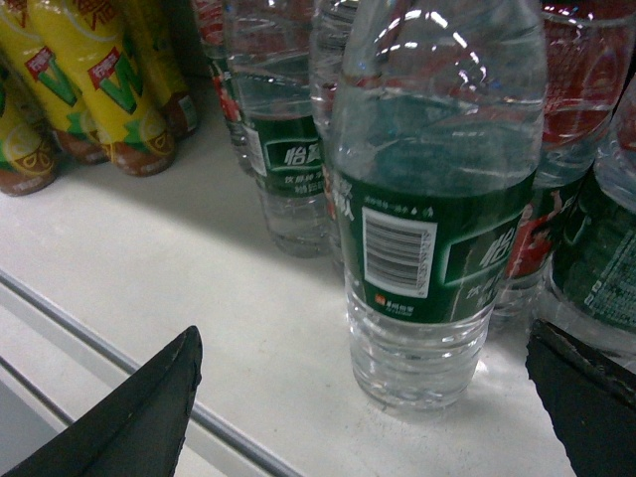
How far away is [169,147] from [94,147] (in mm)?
87

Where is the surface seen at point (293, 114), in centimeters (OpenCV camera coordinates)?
(-1.6, -7.0, 21.8)

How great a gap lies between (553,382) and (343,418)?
0.457 feet

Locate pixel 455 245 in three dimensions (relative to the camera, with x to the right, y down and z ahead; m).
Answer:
(0.036, 0.001, 0.106)

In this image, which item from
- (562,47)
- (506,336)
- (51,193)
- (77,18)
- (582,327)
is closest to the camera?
(562,47)

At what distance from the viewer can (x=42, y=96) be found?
0.375 metres

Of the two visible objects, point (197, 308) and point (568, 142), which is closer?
point (568, 142)

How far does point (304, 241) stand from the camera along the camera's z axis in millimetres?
286

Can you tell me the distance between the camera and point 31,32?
33.6 centimetres

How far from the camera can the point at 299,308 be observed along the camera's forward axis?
0.266 metres

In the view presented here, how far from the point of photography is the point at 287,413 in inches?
8.41

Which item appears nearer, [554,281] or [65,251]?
[554,281]

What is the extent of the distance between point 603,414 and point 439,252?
5.0 centimetres

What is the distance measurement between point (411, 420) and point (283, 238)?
15.0 cm

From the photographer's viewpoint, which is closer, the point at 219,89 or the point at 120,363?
the point at 120,363

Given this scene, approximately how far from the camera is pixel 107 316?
280mm

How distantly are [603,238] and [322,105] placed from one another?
0.131m

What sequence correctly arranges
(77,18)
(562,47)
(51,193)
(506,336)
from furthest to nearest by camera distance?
(51,193), (77,18), (506,336), (562,47)

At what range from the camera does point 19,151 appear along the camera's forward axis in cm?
37.5

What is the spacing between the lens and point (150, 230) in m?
0.344

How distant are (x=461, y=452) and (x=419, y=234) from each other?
0.464ft

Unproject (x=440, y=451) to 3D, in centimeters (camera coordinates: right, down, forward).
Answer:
(5.8, 10.2, 19.1)

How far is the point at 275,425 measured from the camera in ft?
0.688
